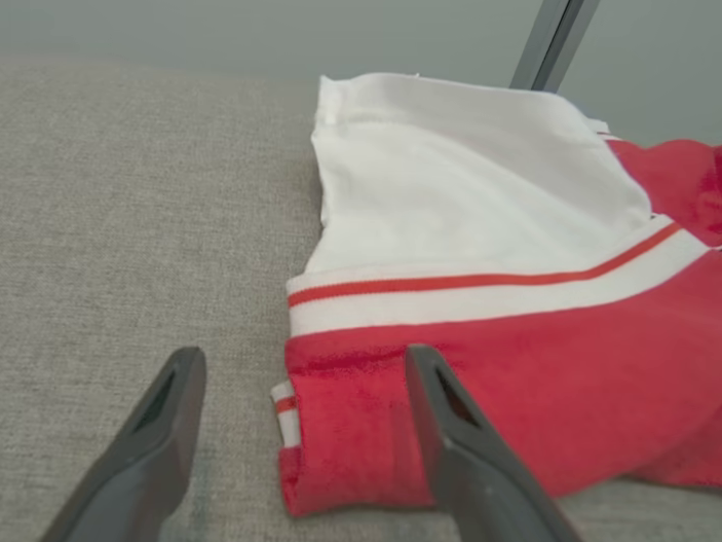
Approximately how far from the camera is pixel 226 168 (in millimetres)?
218

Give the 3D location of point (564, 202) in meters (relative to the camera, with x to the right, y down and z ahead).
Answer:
(0.078, -0.026, 0.204)

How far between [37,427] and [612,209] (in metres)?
0.205

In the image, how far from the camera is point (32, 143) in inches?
8.26

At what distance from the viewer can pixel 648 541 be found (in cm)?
12.4

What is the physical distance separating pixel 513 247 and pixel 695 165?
13.9 centimetres

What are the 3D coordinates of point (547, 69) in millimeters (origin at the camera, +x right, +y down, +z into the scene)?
(227, -245, 657)

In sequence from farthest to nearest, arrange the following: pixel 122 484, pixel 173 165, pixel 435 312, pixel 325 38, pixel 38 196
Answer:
1. pixel 325 38
2. pixel 173 165
3. pixel 38 196
4. pixel 435 312
5. pixel 122 484

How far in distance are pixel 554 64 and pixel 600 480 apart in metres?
0.629

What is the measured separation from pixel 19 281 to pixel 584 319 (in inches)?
6.84

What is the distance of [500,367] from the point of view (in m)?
0.143

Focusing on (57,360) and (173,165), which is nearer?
(57,360)

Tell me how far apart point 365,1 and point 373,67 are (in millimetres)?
69

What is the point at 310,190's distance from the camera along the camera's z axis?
0.214m

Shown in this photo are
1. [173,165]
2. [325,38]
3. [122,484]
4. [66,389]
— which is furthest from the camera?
[325,38]

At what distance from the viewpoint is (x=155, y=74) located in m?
0.305

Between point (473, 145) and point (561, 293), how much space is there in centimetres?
8.0

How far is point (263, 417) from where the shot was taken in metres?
0.129

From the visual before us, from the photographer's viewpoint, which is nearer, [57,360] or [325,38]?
[57,360]

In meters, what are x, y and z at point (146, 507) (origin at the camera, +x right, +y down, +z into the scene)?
(-0.032, 0.035, 0.069)

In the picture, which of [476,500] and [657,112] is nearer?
[476,500]

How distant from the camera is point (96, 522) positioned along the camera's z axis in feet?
0.198

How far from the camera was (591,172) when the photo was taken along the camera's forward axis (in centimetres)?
20.6
